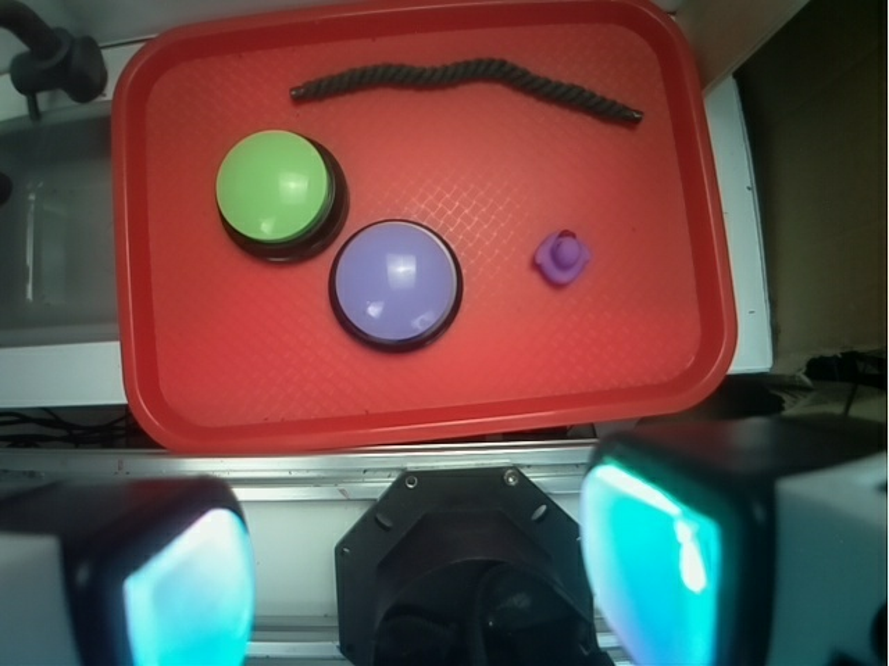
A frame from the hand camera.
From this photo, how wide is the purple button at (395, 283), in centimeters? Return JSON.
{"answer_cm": 8.3}

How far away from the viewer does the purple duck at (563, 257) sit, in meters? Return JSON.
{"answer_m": 0.290}

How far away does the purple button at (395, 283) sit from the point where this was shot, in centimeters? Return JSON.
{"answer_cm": 28.3}

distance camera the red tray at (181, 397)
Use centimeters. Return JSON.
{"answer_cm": 30.8}

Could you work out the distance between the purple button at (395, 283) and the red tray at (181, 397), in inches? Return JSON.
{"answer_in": 6.6}

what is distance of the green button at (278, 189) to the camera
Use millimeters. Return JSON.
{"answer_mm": 282}

